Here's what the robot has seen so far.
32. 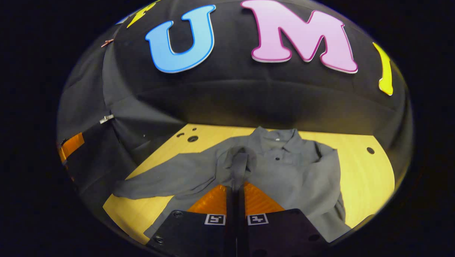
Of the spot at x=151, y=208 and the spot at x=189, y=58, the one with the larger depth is the spot at x=189, y=58.
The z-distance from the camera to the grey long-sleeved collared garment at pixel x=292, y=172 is 29cm.
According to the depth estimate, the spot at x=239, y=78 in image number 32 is 37cm from the camera.
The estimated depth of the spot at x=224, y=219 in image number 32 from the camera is 6cm.
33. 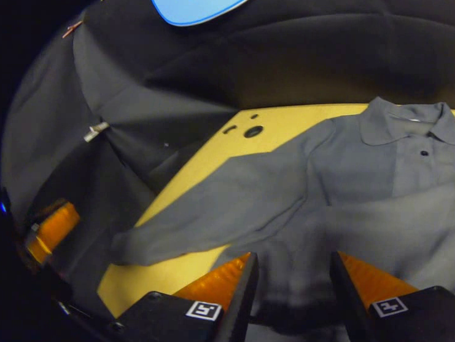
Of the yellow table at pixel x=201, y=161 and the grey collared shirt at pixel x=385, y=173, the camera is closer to the grey collared shirt.
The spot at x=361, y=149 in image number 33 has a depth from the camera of 28cm.
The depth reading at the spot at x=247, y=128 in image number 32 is 55cm.
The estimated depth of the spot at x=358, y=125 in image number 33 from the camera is 32cm.
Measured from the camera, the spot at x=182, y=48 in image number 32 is 32cm away.
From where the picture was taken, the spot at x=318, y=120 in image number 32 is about 39cm away.
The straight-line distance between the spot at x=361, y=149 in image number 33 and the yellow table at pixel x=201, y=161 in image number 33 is 36cm.
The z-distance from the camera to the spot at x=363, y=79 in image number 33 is 30cm.
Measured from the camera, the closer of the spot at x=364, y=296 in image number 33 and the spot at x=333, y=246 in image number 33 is the spot at x=364, y=296 in image number 33.
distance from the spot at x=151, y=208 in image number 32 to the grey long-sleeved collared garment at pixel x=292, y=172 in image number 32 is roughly 43cm
